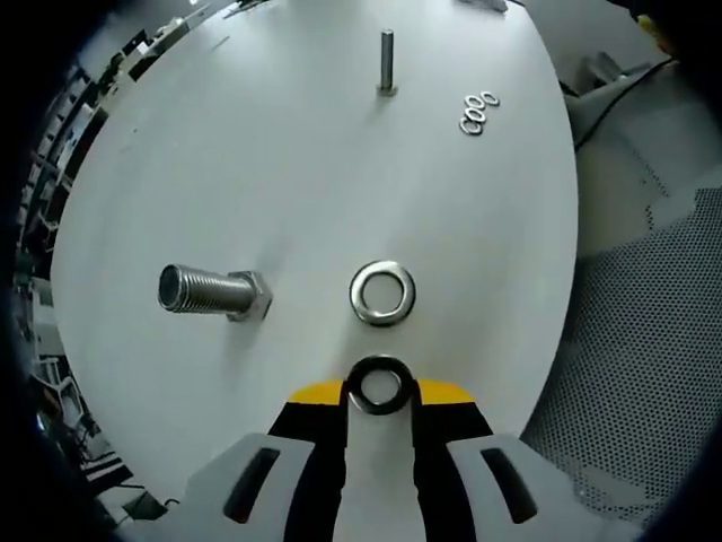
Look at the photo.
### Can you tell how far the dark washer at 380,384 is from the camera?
~125mm.

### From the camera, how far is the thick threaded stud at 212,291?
~85mm.

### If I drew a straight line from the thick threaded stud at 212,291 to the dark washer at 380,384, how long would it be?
~99mm.

